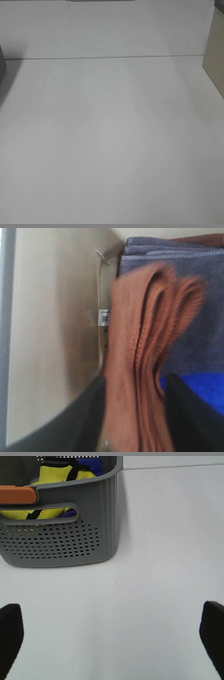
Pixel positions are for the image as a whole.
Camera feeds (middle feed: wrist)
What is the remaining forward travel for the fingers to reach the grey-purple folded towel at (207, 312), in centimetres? 19.0
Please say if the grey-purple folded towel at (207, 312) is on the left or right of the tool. right
